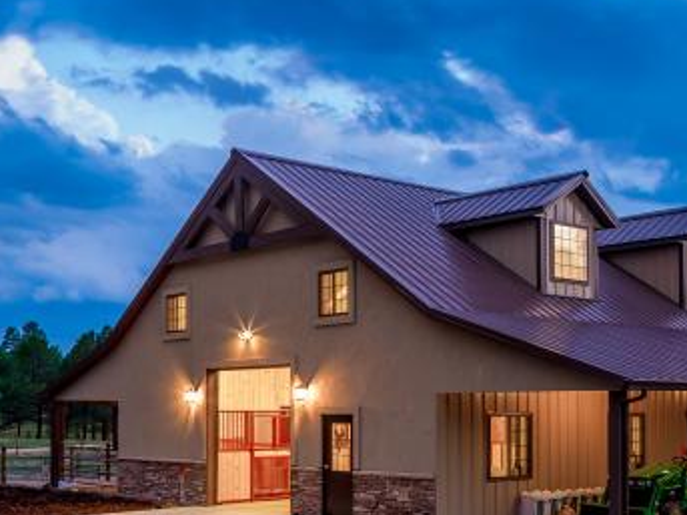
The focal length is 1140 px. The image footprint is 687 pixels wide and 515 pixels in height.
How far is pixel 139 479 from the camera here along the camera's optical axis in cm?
2569

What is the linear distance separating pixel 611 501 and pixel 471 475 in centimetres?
364

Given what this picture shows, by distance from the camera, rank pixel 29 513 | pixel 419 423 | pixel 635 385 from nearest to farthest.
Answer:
pixel 635 385, pixel 419 423, pixel 29 513

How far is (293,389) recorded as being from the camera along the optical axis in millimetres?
21587

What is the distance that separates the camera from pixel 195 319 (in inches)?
970

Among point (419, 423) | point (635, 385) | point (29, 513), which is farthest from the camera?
point (29, 513)

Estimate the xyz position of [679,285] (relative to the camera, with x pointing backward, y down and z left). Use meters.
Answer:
(-24.94, 0.61, -7.30)

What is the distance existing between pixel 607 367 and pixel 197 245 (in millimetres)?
11456

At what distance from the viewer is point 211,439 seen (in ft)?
78.4

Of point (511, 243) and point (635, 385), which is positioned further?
point (511, 243)

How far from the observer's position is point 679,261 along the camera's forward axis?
25.1m

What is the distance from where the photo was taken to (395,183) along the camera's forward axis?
25391 millimetres

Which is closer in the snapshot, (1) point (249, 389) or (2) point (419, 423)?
(2) point (419, 423)

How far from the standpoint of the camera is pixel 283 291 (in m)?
22.2

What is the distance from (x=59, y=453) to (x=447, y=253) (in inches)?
459

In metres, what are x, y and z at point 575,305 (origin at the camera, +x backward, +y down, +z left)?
(-21.88, 0.92, -4.42)

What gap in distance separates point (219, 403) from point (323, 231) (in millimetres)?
5347

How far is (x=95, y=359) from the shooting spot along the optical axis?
27.8 m

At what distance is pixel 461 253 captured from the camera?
22341 millimetres

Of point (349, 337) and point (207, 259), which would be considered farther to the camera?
point (207, 259)

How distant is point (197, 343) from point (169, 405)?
1671 millimetres

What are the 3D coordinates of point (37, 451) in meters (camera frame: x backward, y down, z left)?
(-52.06, 8.80, 13.89)

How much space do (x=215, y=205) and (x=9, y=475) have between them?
15.6 m
